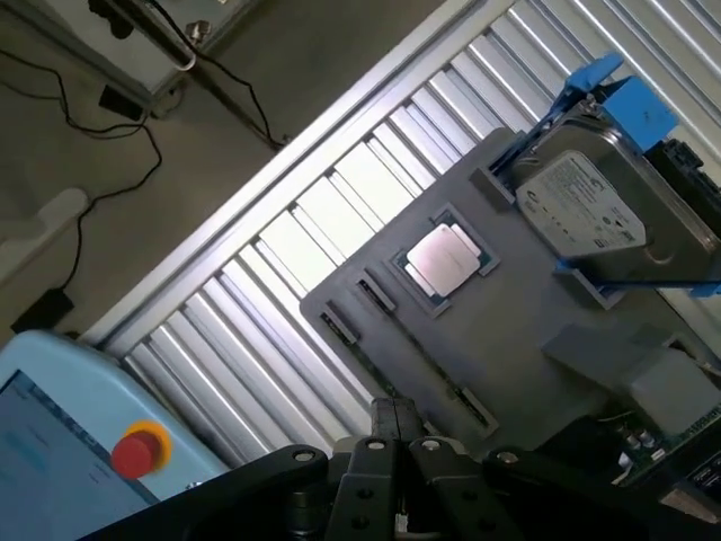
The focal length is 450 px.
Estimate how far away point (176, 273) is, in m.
0.356
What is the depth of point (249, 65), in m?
1.207
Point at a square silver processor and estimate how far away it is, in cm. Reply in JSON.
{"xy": [444, 259], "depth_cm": 31.7}
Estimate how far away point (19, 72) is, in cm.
129.3
